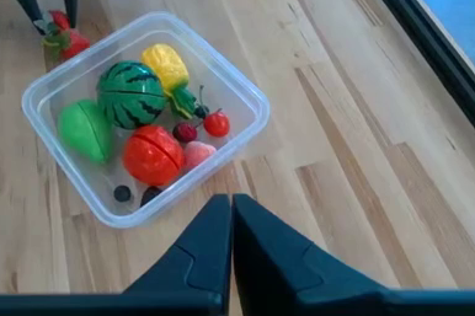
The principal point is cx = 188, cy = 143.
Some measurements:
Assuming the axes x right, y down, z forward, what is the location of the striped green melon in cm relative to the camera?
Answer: (-5.6, -4.0, 36.3)
